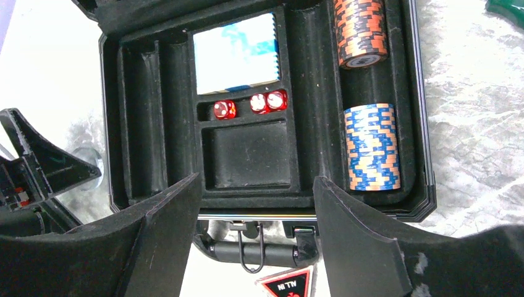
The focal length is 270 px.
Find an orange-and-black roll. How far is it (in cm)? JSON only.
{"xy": [359, 13], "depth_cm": 21.0}
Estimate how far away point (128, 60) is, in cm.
31.7
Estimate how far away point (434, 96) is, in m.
0.233
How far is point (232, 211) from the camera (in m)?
0.250
